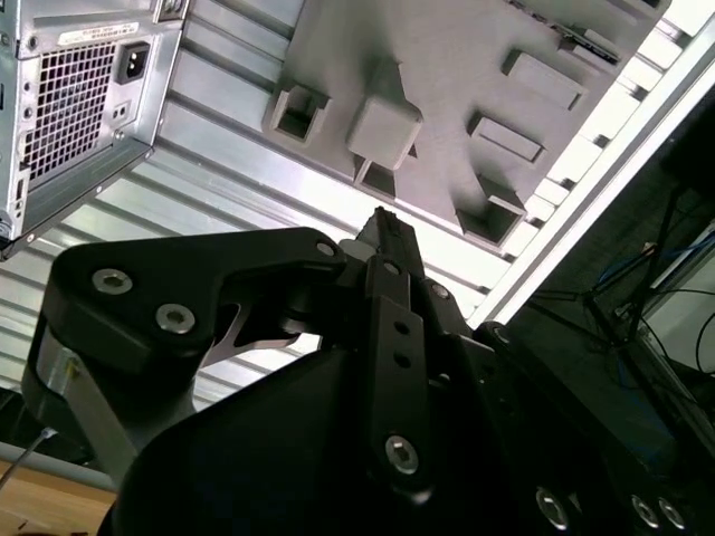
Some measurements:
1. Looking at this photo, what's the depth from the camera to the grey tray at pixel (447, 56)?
about 30.7 cm
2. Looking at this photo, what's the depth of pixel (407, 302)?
about 11.1 cm
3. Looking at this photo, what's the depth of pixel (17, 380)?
about 50.6 cm
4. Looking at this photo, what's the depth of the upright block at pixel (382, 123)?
about 19.7 cm
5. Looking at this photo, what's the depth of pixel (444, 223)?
about 38.4 cm
